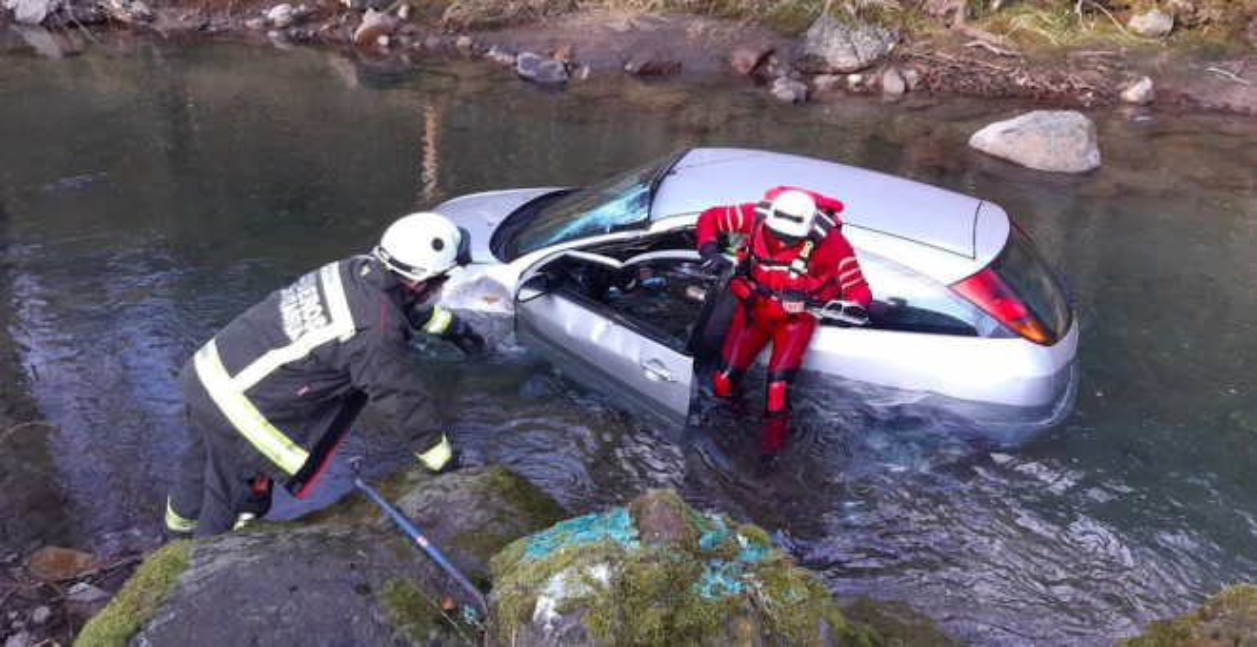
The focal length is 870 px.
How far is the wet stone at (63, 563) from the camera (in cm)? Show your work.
Edges: (29, 558), (98, 567)
True size: about 33.0 cm
Size in the image = sqrt((98 - 29)^2 + (567 - 558)^2) = 70 px
Distance from the camera = focal length * true size / size in the image = 870 * 33.0 / 70 = 410.1 cm
